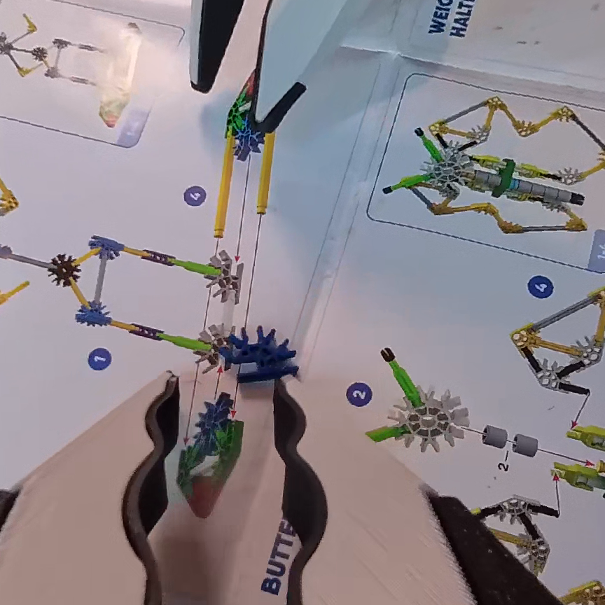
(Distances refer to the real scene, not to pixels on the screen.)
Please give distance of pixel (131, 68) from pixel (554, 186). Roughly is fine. Roughly 0.14 metres.
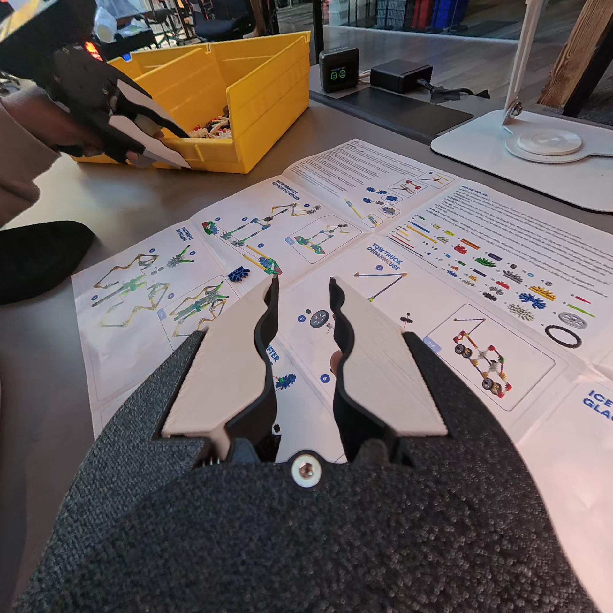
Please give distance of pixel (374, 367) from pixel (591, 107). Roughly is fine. Roughly 2.83 metres.
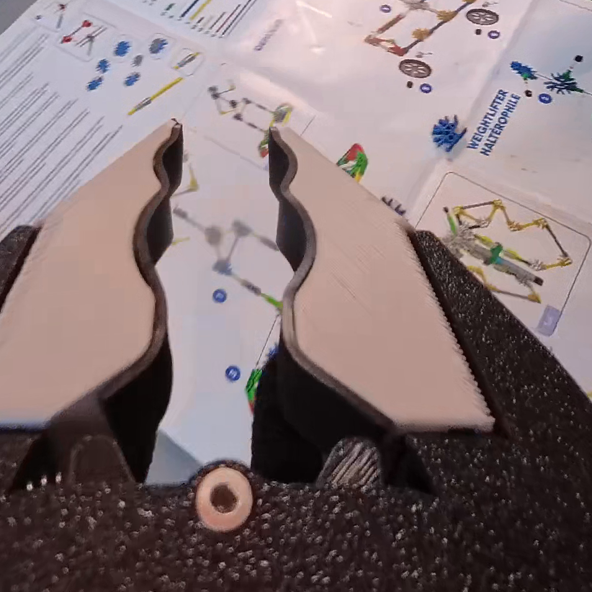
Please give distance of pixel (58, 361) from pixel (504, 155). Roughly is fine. Roughly 0.25 metres.
